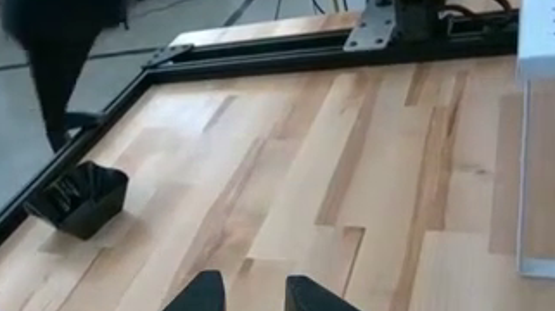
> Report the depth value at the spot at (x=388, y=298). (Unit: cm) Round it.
about 38 cm
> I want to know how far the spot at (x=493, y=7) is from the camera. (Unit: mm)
about 706 mm
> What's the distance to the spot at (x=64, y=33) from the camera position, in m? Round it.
about 0.28 m
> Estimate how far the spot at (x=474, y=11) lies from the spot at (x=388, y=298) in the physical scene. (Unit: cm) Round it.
about 44 cm
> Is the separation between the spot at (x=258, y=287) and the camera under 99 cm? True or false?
true
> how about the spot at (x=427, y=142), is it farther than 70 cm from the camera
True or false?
false
